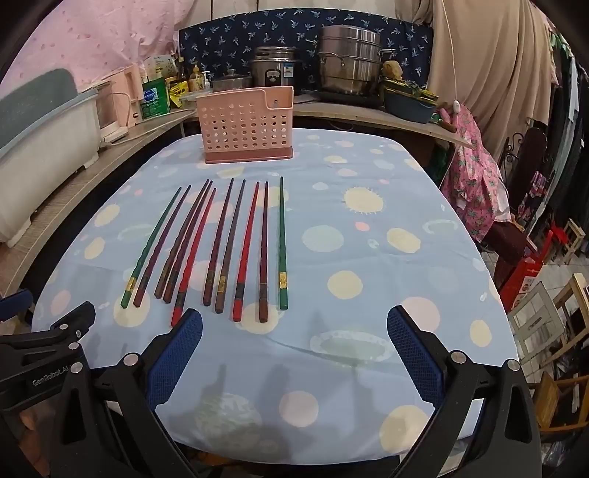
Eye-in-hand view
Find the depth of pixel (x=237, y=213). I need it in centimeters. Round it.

Depth: 31 centimeters.

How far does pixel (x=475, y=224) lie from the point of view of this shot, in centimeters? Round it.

Roughly 80 centimeters from the viewpoint.

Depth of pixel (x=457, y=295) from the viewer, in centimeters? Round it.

Approximately 21 centimeters.

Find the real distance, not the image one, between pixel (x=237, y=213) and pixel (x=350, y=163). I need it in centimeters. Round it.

Just about 25 centimeters.

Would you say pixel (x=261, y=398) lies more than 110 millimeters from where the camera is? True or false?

true

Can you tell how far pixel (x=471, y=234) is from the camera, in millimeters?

Estimated at 827 millimeters.

